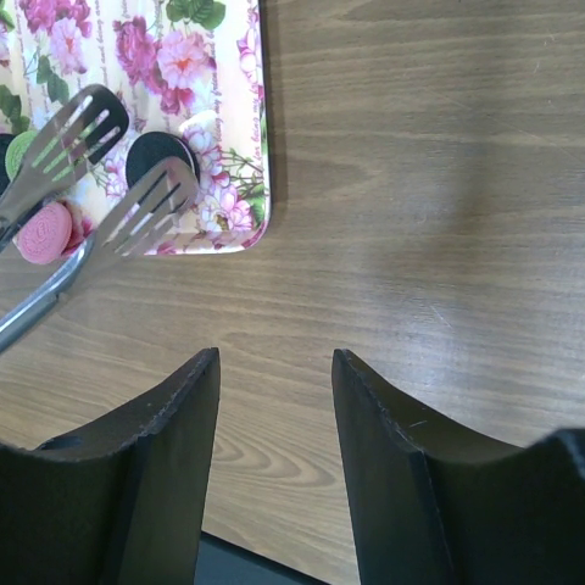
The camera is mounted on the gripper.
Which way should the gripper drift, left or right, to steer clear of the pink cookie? right
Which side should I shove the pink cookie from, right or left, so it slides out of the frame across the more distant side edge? left
